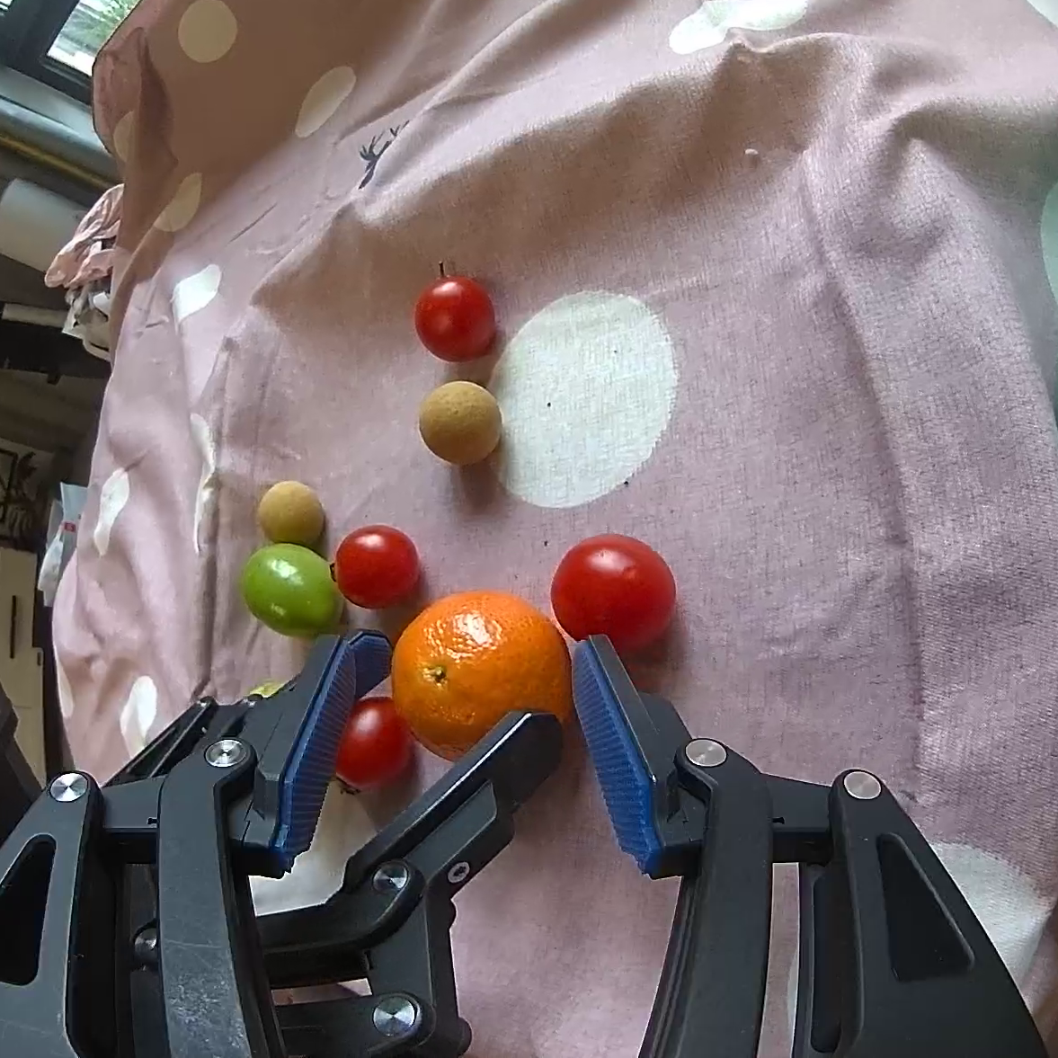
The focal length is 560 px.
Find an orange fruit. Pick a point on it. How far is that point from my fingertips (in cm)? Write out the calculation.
Where the fingertips would meet: at (468, 658), depth ~ 12.9 cm
Orange fruit: at (477, 658), depth ~ 12.0 cm
Forward = object depth - fingertip depth = 12.0 - 12.9 = -0.9 cm
Right of the fingertips ~ 0.2 cm
Down from the fingertips ~ -0.3 cm
Straight-line distance = sqrt(forward**2 + right**2 + down**2) = sqrt((-0.9)**2 + 0.2**2 + (-0.3)**2) = 1.0 cm
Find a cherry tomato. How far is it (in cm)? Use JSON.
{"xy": [612, 585], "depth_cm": 12.0}
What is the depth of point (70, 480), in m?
1.830
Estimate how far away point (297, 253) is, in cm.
22.7
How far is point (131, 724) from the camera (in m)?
0.288
